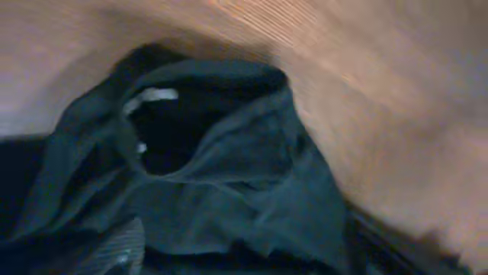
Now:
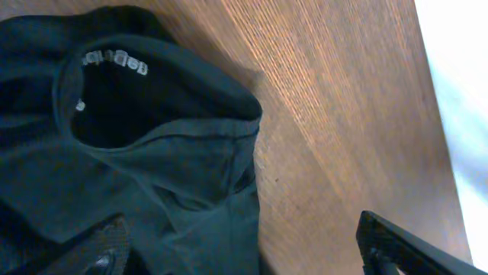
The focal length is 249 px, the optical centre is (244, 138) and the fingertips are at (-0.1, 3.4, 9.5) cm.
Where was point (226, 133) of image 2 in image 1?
[264, 111]
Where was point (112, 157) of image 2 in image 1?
[185, 175]
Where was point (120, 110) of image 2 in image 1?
[171, 136]
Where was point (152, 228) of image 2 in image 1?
[241, 217]
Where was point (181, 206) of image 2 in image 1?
[257, 189]
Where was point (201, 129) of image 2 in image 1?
[241, 118]
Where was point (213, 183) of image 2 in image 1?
[273, 159]
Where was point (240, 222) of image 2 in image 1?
[315, 181]
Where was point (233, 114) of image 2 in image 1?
[263, 92]
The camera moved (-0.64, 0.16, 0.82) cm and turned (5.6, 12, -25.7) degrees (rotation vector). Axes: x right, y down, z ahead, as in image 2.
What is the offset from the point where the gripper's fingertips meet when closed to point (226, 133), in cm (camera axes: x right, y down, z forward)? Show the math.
In image 1: (264, 111)
Lens distortion: small
With the camera's turn undone = (264, 111) rotated by (-5.6, -12, 25.7) degrees = (218, 134)
Disparity in x = 218 − 226 = -8 px, too small to triangulate
Depth by eye ≈ 17.8 cm
Right of the camera = (x − centre x) × depth / focal length = (226 − 244) × 17.8 / 249 = -1.3 cm
Down from the camera = (y − centre y) × depth / focal length = (133 − 138) × 17.8 / 249 = -0.4 cm
Offset = (right, down, depth) − fingertips = (-1.3, -0.4, 17.8) − (-0.1, 3.4, 9.5) = (-1.2, -3.8, 8.3) cm
Is that point where the fingertips would close? no
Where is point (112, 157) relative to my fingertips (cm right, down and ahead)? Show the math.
In image 1: (185, 175)
Lens distortion: small
With the camera's turn undone = (185, 175) rotated by (-5.6, -12, 25.7) degrees = (109, 159)
Disparity in x = 109 − 112 = -3 px, too small to triangulate
Depth by eye ≈ 14.6 cm
Right of the camera = (x − centre x) × depth / focal length = (112 − 244) × 14.6 / 249 = -7.7 cm
Down from the camera = (y − centre y) × depth / focal length = (157 − 138) × 14.6 / 249 = 1.1 cm
Offset = (right, down, depth) − fingertips = (-7.7, 1.1, 14.6) − (-0.1, 3.4, 9.5) = (-7.6, -2.3, 5.1) cm
Is that point where the fingertips would close? no
